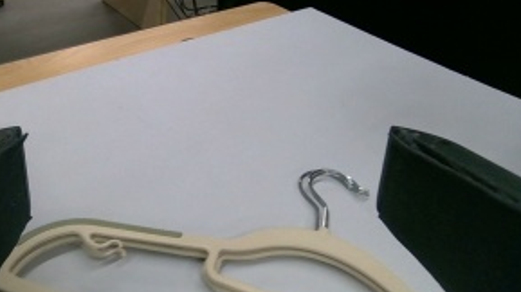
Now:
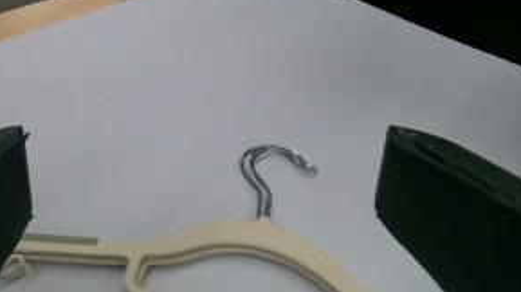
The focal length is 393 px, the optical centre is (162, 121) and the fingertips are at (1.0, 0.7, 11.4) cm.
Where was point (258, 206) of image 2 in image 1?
[316, 220]
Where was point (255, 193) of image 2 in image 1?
[313, 209]
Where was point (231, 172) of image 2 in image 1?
[291, 190]
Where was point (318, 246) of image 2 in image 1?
[371, 257]
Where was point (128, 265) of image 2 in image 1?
[208, 257]
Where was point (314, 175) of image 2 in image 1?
[366, 198]
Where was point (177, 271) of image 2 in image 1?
[249, 267]
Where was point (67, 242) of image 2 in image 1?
[156, 233]
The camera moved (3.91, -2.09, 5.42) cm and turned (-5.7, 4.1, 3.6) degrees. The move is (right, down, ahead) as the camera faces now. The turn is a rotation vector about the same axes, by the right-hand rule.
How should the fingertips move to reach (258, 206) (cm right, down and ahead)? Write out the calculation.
Match in image 1: (316, 220)
Lens distortion: small
Without the rotation = (316, 220) rotated by (5.7, -4.1, -3.6) degrees = (286, 169)
Parallax in y = 169 - 206 = -37 px
Pixels from centre = 169 - 121 = 48 px
Depth = (focal length · move down - pixels from centre · move ahead) / parallax = (393 · (-2.09) - 48 · 5.42) / (-37) = (-821.37 - 260.16) / (-37) = -1081.53 / (-37) = 29.2 cm
Right of the camera = (x - centre x) · depth / focal length = (258 - 162) · 29.2 / 393 = 7.1 cm
Down from the camera = (y - centre y) · depth / focal length = (206 - 121) · 29.2 / 393 = 6.3 cm
Offset = (right, down, depth) - fingertips = (7.1, 6.3, 29.2) - (1.0, 0.7, 11.4) = (6.1, 5.6, 17.8) cm
Is that point where the fingertips would close? no
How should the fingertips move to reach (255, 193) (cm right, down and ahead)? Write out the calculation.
Match in image 1: (313, 209)
Lens distortion: small
Without the rotation = (313, 209) rotated by (5.7, -4.1, -3.6) degrees = (283, 159)
Parallax in y = 159 - 193 = -34 px
Pixels from centre = 159 - 121 = 38 px
Depth = (focal length · move down - pixels from centre · move ahead) / parallax = (393 · (-2.09) - 38 · 5.42) / (-34) = (-821.37 - 205.96) / (-34) = -1027.33 / (-34) = 30.2 cm
Right of the camera = (x - centre x) · depth / focal length = (255 - 162) · 30.2 / 393 = 7.1 cm
Down from the camera = (y - centre y) · depth / focal length = (193 - 121) · 30.2 / 393 = 5.5 cm
Offset = (right, down, depth) - fingertips = (7.1, 5.5, 30.2) - (1.0, 0.7, 11.4) = (6.1, 4.8, 18.8) cm
Is that point where the fingertips would close? no
